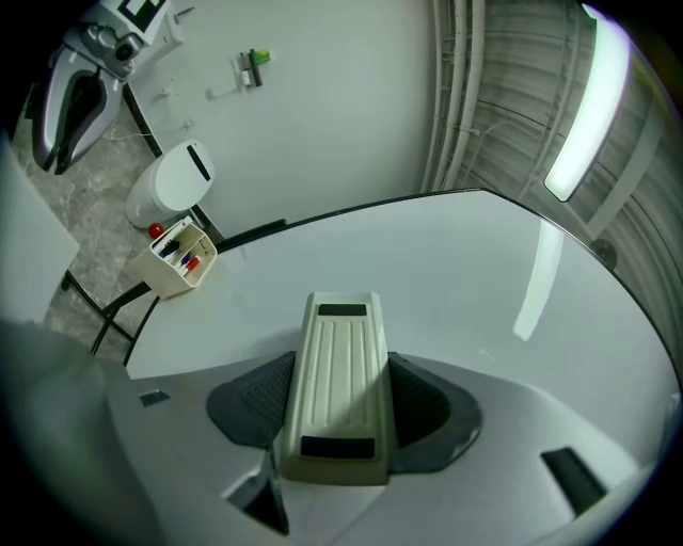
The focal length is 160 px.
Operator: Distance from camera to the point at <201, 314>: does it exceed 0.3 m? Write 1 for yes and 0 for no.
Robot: 0
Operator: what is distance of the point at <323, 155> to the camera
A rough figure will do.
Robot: 131 cm
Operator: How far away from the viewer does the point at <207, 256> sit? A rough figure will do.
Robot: 29 cm
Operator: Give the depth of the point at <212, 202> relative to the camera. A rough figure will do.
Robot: 131 cm
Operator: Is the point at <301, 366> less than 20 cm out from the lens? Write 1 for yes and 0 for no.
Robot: 1
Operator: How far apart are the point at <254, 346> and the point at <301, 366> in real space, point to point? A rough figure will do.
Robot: 7 cm
